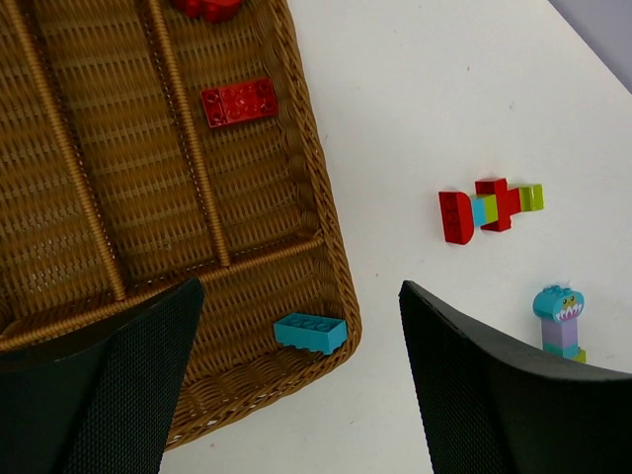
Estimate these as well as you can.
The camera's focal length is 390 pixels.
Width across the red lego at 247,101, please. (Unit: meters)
0.03 m.
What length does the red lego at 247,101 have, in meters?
0.06 m.
